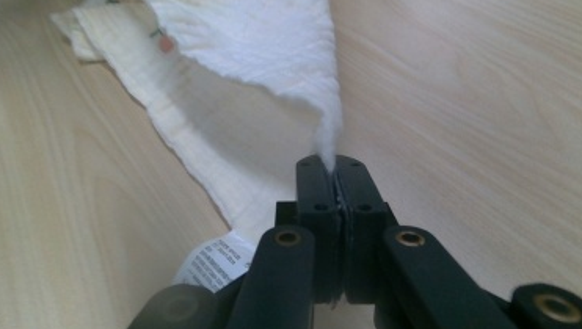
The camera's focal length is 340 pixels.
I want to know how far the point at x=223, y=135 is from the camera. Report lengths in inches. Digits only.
6.7

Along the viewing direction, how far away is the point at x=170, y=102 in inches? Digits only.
7.4

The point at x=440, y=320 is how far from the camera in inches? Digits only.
1.9

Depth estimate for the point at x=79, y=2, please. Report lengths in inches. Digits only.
10.6

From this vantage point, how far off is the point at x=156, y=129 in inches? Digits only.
7.1

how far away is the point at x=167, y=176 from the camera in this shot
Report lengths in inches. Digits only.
6.4

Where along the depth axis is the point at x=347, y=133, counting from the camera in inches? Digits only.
6.3

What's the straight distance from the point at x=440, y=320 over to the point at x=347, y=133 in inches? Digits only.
4.6

